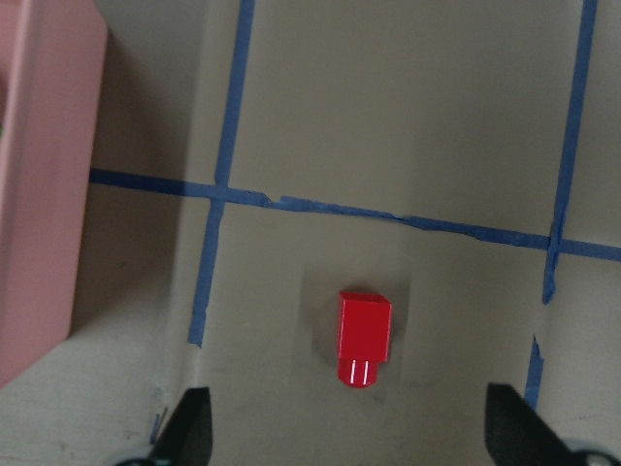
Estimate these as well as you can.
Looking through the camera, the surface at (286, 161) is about 30.8 centimetres away.
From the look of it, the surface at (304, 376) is 31.2 centimetres from the camera.
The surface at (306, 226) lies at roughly 30.9 centimetres from the camera.
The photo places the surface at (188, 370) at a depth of 30.8 centimetres.
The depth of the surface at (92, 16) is 27.1 centimetres.
